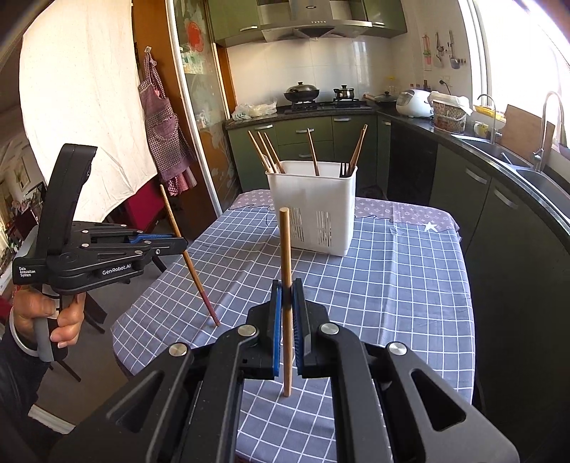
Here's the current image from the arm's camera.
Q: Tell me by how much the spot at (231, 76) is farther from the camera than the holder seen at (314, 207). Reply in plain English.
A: Approximately 1424 millimeters.
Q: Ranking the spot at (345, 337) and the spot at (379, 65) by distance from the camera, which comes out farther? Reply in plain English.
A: The spot at (379, 65) is farther.
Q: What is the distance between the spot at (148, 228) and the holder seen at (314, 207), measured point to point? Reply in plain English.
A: Just about 1327 millimeters.
